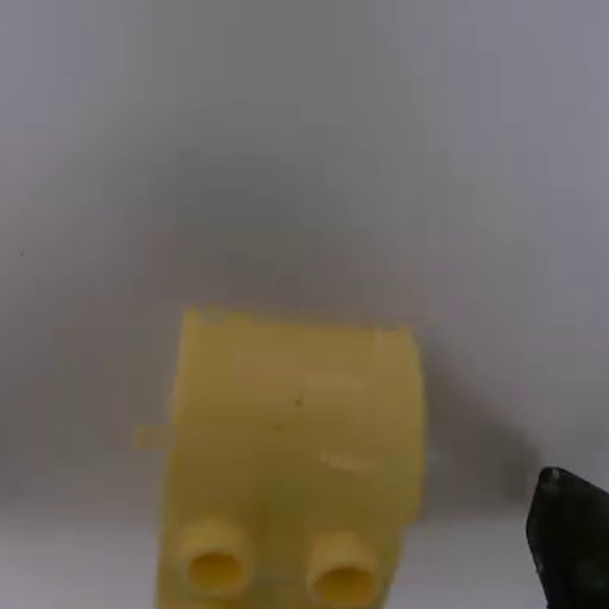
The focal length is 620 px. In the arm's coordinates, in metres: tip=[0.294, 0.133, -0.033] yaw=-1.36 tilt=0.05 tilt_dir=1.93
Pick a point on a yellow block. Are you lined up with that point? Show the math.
Yellow block: at (297, 453)
Going straight down, the gripper lands at: (232, 506)
Offset right in the image ~ 0.009 m
Offset up in the image ~ 0.021 m
Image right, in the arm's axes = (cos(yaw), sin(yaw)) = (cos(-1.36), sin(-1.36)) = (0.209, -0.978)
Image up, in the arm's axes = (-sin(yaw), cos(yaw)) = (0.978, 0.209)
Move = offset right * image right + offset up * image up = 0.009 * (0.209, -0.978) + 0.021 * (0.978, 0.209) = (0.022, -0.004) m
New position = tip + move = (0.294, 0.133) + (0.022, -0.004) = (0.316, 0.129) m
Distance to move = sqrt(0.022**2 + (-0.004)**2) = 0.022 m
Lined up (within 0.02 m)? 0.022 >= 0.02, so no
